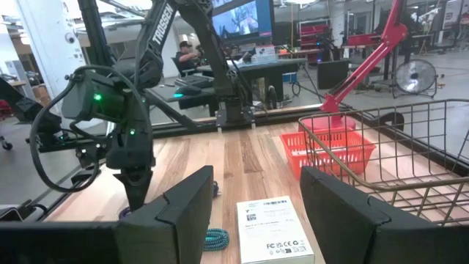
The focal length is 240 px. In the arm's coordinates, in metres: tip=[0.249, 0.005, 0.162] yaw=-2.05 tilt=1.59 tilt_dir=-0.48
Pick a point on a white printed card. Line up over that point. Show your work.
White printed card: pixel (273, 229)
Going straight down, the gripper lands: below the image
Offset right in the image ~ 0.024 m
Offset up in the image ~ 0.150 m
Image right, in the arm's axes = (cos(yaw), sin(yaw)) = (cos(-2.05), sin(-2.05)) = (-0.461, -0.887)
Image up, in the arm's axes = (-sin(yaw), cos(yaw)) = (0.887, -0.461)
Move = offset right * image right + offset up * image up = 0.024 * (-0.461, -0.887) + 0.150 * (0.887, -0.461) = (0.122, -0.090) m
Goal = tip + move = (0.249, 0.005) + (0.122, -0.090) = (0.371, -0.085) m
Distance to move = sqrt(0.122**2 + (-0.090)**2) = 0.152 m
Lined up before moving (within 0.02 m)? 0.152 >= 0.02, so no
